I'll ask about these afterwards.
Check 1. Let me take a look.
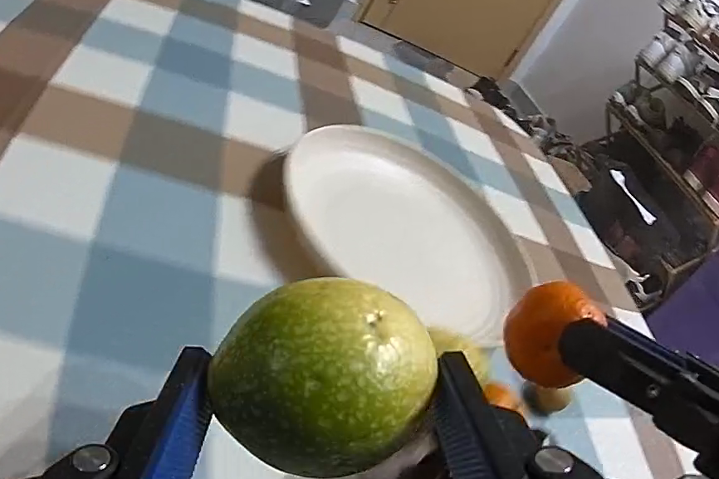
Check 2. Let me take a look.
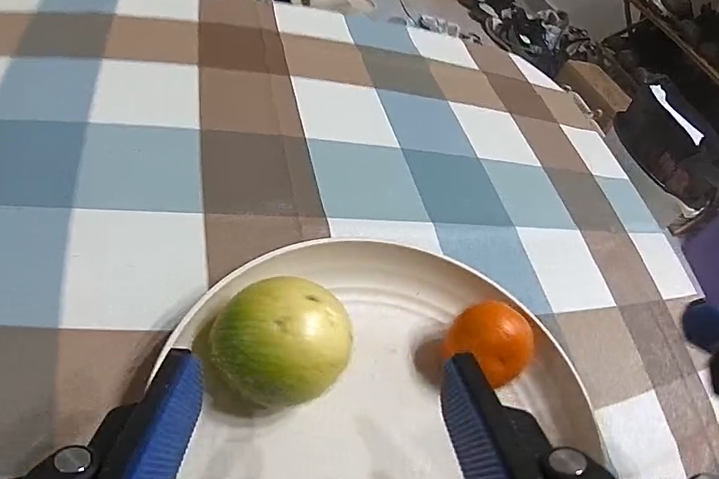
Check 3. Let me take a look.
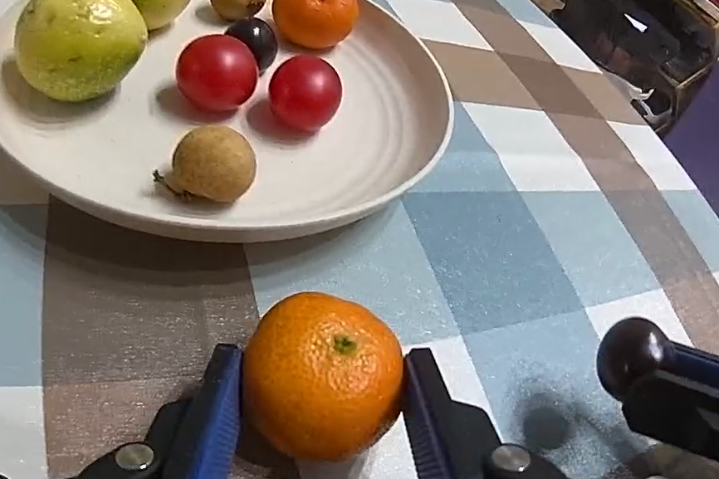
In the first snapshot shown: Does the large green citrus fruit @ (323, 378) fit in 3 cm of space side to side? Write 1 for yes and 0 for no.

0

